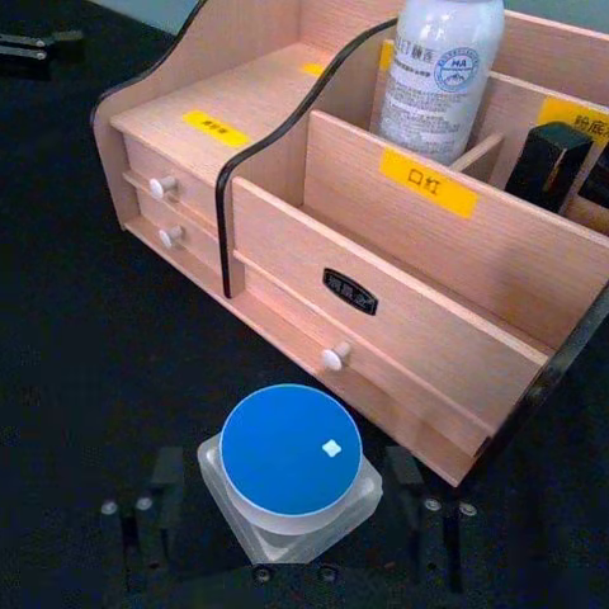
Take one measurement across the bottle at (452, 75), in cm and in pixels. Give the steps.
Actual size ≈ 4.3 cm
Edge pixels: (395, 56), (485, 86)
Size in the image = √((485 - 395)² + (86 - 56)²) = 95 px
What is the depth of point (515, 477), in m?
0.23
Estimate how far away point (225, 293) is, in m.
0.30
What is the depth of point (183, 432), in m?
0.25
